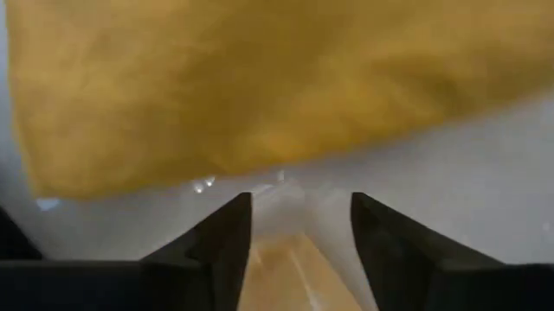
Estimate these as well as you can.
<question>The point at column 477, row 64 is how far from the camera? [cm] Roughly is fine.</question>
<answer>~14 centimeters</answer>
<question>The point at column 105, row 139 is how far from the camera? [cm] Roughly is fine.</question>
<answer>~16 centimeters</answer>
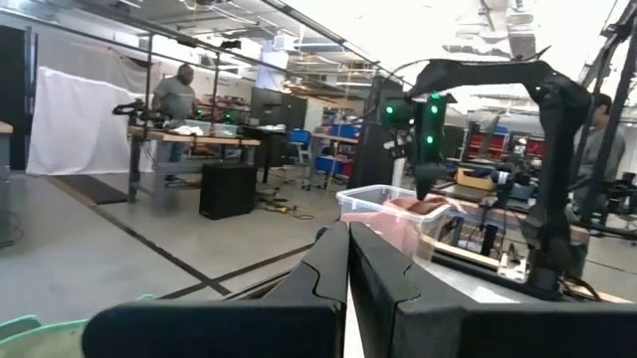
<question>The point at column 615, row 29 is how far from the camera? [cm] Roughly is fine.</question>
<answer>~199 centimeters</answer>
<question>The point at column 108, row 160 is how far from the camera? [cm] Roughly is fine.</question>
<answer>~487 centimeters</answer>
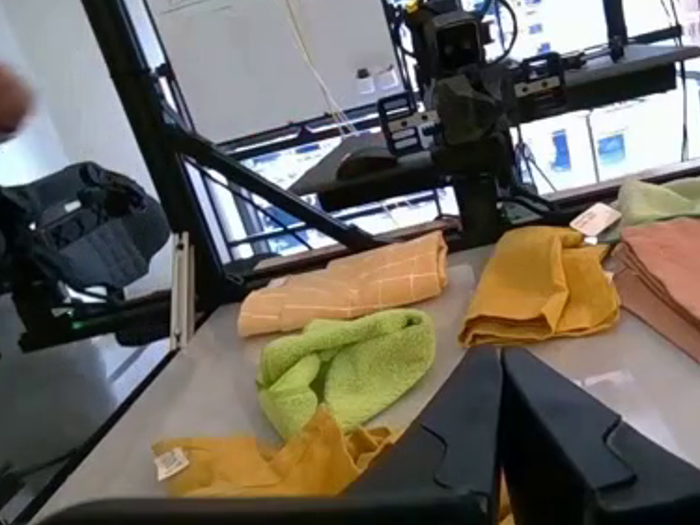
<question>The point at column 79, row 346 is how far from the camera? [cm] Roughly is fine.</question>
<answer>~94 centimeters</answer>
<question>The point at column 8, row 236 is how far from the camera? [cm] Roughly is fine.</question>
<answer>~87 centimeters</answer>
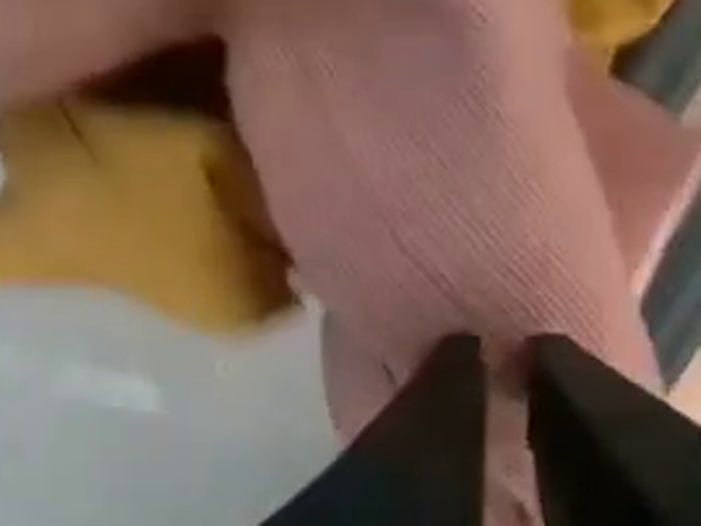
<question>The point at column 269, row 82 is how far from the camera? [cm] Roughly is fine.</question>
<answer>~12 centimeters</answer>
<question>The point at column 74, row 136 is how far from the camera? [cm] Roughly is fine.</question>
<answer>~13 centimeters</answer>
